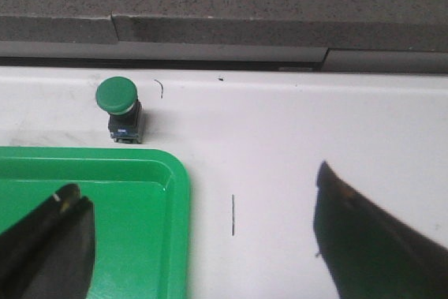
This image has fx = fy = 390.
Along the approach vector, what's the offset from the TCP to the green tray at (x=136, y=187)? [meters]
Approx. 0.23m
What distance is the green button from the camera at? [meters]
Approx. 0.35m
How big is the sideways gap from the hand to the green button, and which way? [meters]
Left by 0.07m
How far do I need to slide sideways to line up with the green tray? [meters]
Left by 0.06m
